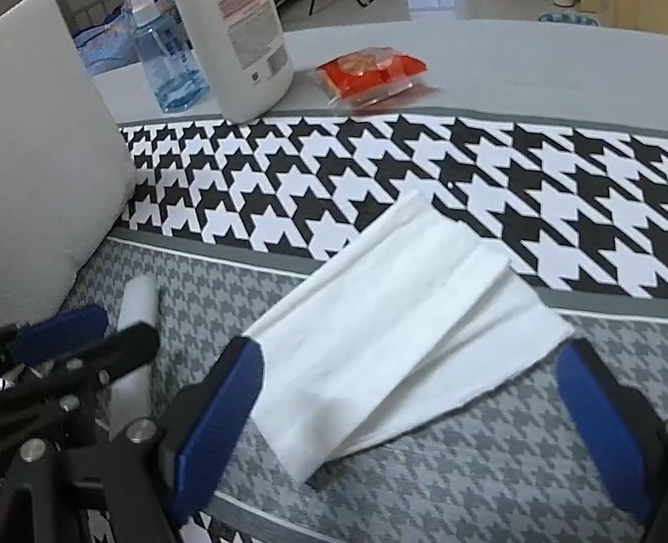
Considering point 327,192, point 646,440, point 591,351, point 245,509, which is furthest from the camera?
point 327,192

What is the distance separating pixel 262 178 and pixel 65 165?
0.422 ft

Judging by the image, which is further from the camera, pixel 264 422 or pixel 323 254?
pixel 323 254

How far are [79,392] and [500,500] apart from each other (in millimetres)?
145

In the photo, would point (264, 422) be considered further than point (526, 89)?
No

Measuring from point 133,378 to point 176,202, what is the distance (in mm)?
127

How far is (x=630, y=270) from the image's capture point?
5.92 inches

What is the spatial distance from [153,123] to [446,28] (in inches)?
11.06

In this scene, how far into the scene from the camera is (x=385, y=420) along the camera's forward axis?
14.2 centimetres

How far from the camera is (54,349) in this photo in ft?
0.569

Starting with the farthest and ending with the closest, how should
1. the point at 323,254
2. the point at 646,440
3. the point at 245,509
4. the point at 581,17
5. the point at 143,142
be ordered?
the point at 581,17
the point at 143,142
the point at 323,254
the point at 245,509
the point at 646,440

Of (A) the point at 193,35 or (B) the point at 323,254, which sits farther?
(A) the point at 193,35

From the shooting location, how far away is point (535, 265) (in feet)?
0.549

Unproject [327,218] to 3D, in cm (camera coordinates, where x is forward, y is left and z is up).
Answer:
(21.8, 0.3, 2.7)

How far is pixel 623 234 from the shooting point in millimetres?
162

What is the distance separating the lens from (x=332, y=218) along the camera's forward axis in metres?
0.217

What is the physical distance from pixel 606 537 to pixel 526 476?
0.037 meters

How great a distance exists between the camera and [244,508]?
0.463ft

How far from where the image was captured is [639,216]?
0.538 ft

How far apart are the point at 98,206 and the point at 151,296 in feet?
0.306

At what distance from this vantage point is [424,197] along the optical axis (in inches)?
7.50

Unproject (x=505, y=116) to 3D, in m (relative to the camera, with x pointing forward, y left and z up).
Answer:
(0.233, -0.103, 0.094)

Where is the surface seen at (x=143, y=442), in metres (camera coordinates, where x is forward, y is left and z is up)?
(0.076, 0.040, -0.035)
